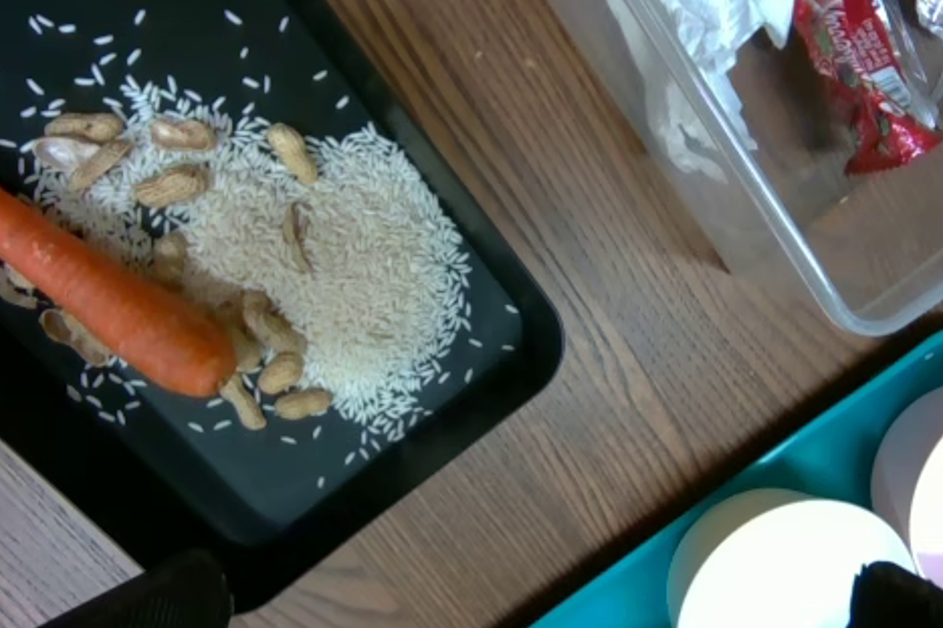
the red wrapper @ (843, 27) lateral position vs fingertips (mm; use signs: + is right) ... 117
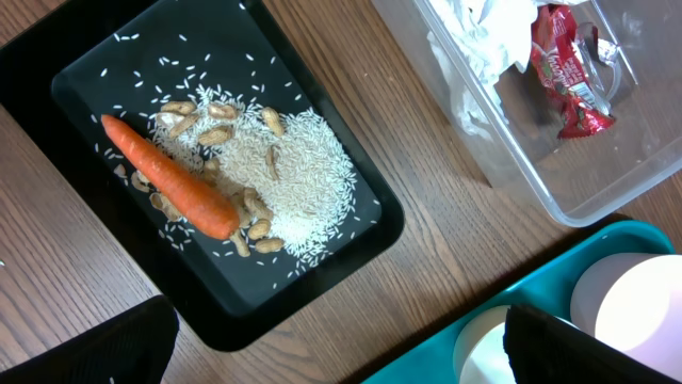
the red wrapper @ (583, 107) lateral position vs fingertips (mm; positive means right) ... 171
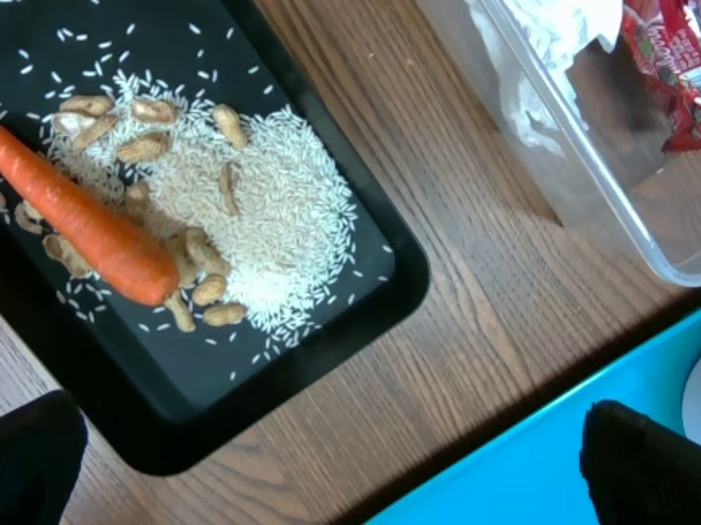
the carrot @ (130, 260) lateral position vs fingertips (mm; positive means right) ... -102
